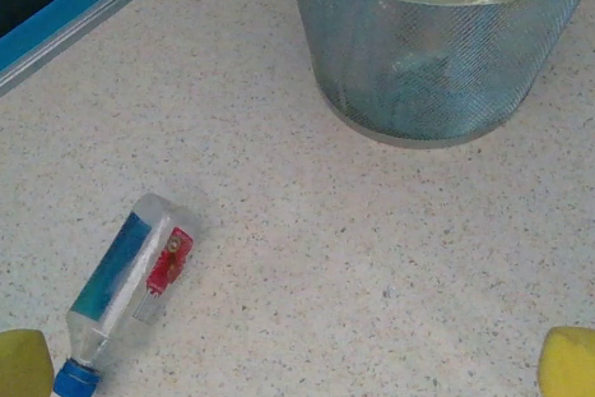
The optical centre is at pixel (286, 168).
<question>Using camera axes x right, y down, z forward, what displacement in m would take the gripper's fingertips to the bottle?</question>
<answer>(-0.110, 0.035, 0.289)</answer>
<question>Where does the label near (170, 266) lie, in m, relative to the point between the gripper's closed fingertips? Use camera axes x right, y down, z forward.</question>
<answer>(-0.093, 0.042, 0.301)</answer>
